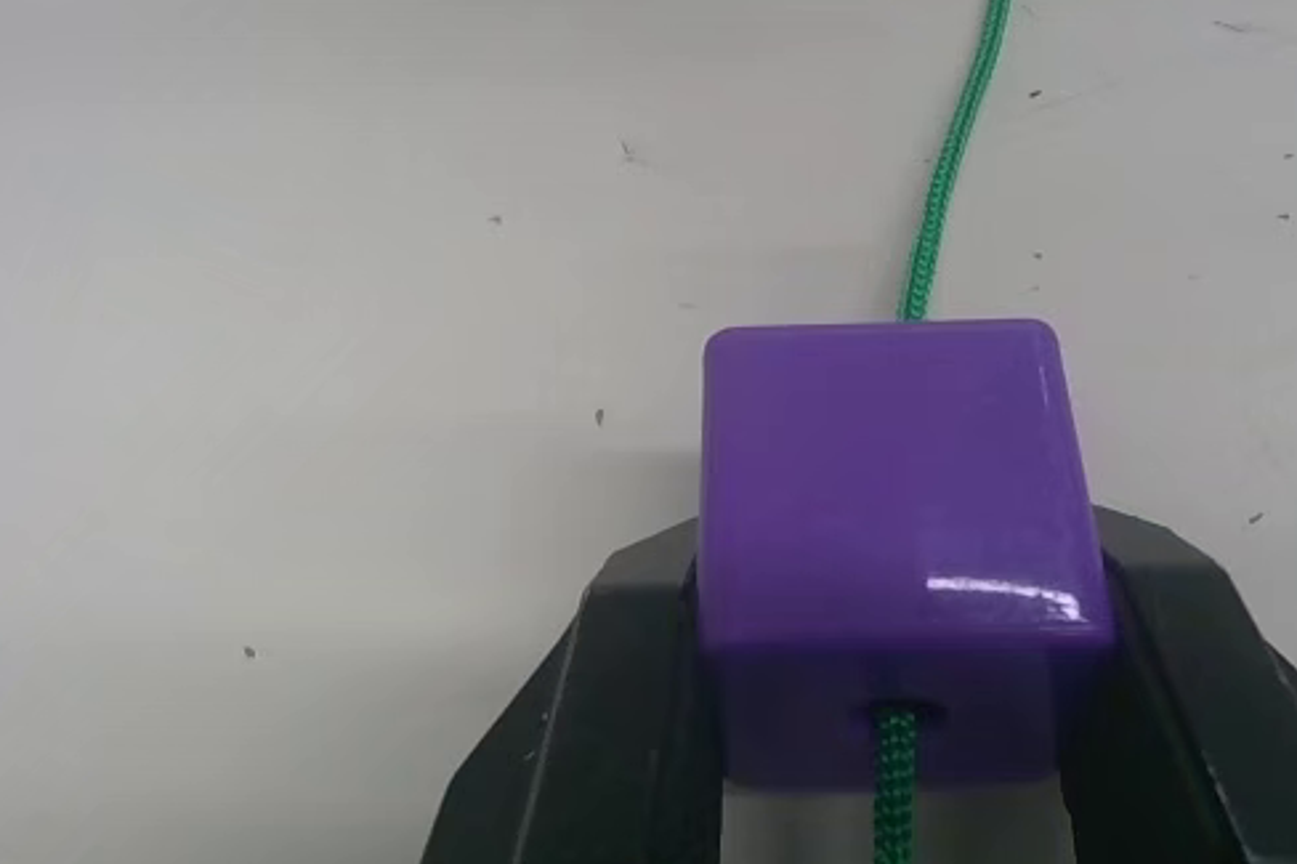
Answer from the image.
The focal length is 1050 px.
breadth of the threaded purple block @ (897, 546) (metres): 0.03
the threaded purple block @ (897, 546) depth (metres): 0.08
